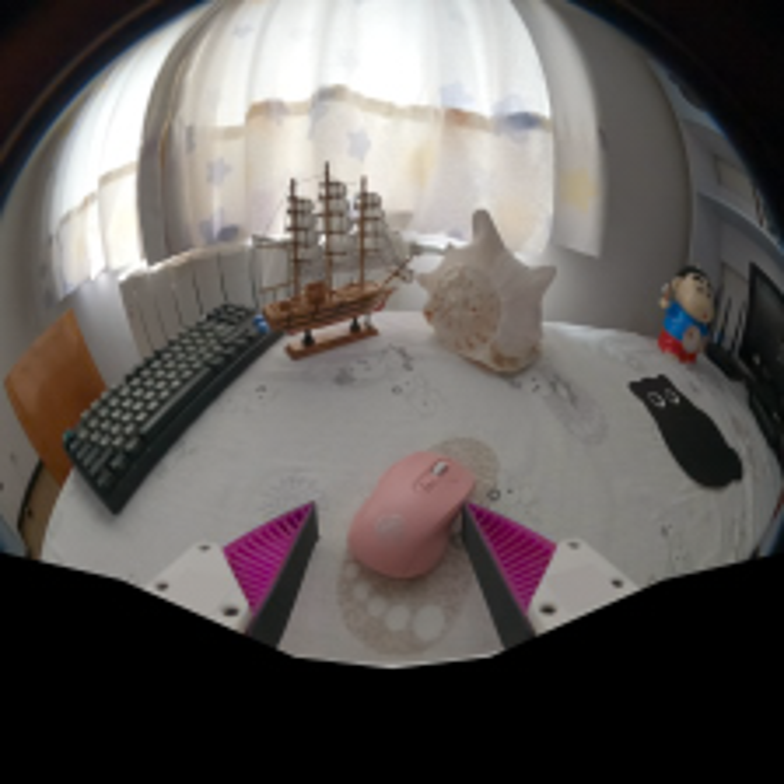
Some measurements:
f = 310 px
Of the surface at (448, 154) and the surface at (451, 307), the surface at (448, 154) is higher.
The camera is 19.6 cm above the tabletop.
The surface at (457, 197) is 20.4 cm above the tabletop.
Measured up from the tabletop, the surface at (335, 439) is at 0.0 cm.
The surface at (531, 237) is 14.6 cm above the tabletop.
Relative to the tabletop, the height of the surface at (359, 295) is 6.7 cm.
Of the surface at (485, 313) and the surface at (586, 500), the surface at (586, 500) is lower.
